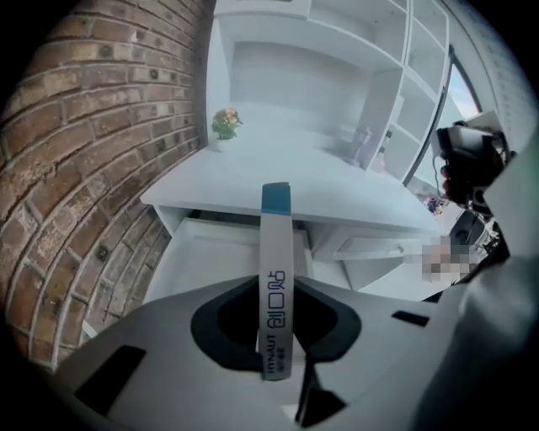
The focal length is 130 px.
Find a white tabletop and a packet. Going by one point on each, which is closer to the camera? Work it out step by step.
White tabletop: at (277, 172), depth ≈ 30.8 cm
Packet: at (275, 245), depth ≈ 8.4 cm
Comparison: 8.4 < 30.8
Closer to the camera: packet
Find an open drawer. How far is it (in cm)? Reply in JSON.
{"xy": [210, 252], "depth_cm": 33.4}
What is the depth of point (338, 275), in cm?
88.4
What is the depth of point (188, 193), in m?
0.214
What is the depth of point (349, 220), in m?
0.223
